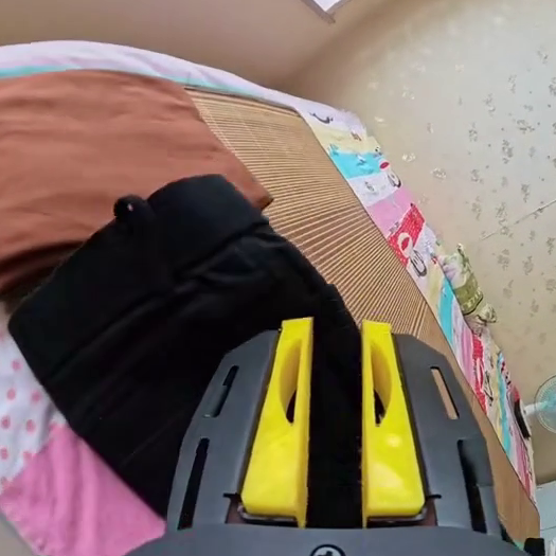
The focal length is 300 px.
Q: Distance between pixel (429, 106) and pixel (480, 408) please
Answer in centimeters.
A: In the real scene, pixel (429, 106) and pixel (480, 408) are separated by 171.2 cm, point to point.
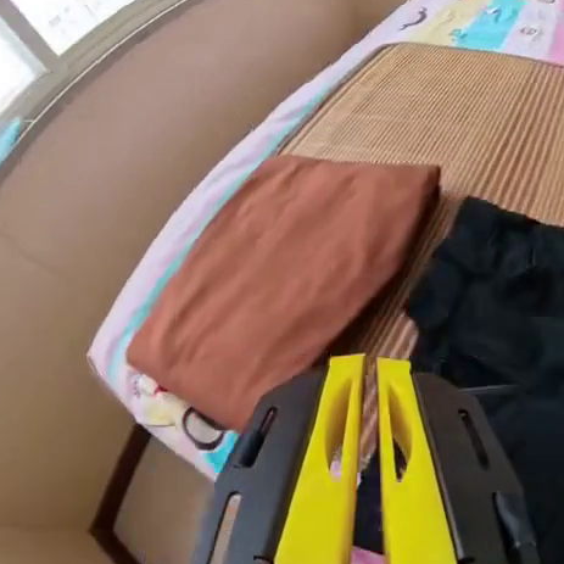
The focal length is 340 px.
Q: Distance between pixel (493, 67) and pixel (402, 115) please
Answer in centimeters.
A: In the real scene, pixel (493, 67) and pixel (402, 115) are separated by 30.0 cm, point to point.
